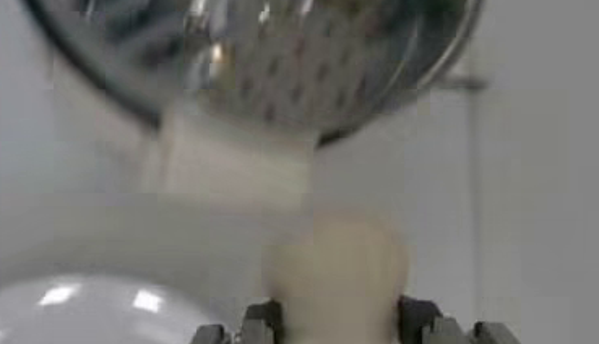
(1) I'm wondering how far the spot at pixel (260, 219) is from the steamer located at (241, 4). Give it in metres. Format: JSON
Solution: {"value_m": 0.201}
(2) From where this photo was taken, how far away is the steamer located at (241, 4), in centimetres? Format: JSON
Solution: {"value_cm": 35.8}
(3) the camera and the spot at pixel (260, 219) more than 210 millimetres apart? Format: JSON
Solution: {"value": true}
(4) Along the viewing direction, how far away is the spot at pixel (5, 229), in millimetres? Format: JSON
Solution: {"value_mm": 414}
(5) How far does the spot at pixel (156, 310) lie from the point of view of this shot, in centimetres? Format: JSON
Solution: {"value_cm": 43.5}
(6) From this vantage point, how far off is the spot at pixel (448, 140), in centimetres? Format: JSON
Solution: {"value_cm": 57.4}
